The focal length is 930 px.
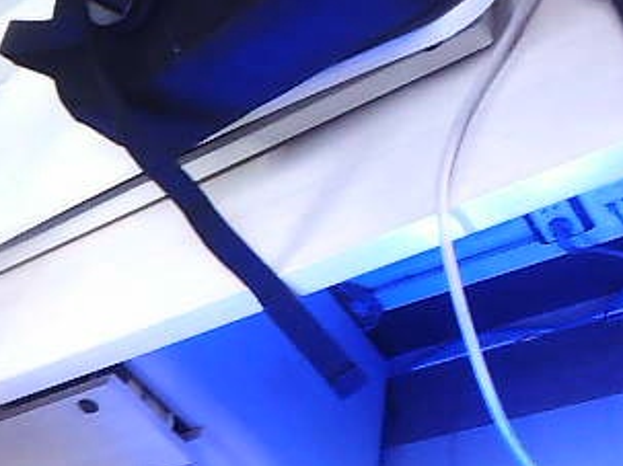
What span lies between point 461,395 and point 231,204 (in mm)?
843

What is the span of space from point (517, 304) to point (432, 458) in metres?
0.289

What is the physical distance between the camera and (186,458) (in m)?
1.087

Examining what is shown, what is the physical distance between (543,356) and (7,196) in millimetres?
870

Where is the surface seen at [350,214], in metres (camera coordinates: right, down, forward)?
(0.027, -0.013, 0.658)

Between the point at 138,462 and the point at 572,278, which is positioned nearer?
the point at 138,462

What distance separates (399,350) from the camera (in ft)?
5.407

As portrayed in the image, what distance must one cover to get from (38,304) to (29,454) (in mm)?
322

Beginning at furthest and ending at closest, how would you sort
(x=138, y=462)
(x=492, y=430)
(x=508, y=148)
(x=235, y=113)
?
(x=492, y=430), (x=138, y=462), (x=235, y=113), (x=508, y=148)

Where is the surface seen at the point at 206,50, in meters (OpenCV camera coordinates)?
(-0.072, -0.125, 0.633)

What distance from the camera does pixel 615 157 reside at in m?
0.556

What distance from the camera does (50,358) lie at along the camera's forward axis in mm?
764

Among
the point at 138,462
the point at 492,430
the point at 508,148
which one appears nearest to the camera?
the point at 508,148

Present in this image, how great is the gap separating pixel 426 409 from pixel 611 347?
0.303 meters

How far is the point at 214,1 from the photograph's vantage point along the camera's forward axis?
2.081 ft

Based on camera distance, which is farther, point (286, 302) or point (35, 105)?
point (35, 105)

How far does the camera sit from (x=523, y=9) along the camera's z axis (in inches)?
27.56

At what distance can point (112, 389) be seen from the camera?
100.4 centimetres

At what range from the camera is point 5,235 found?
882 millimetres

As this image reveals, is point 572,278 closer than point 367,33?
No

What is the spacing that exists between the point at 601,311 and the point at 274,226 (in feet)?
2.952

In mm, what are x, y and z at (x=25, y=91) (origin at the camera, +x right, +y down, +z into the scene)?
(-369, -183, 1187)

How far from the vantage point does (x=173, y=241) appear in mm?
780
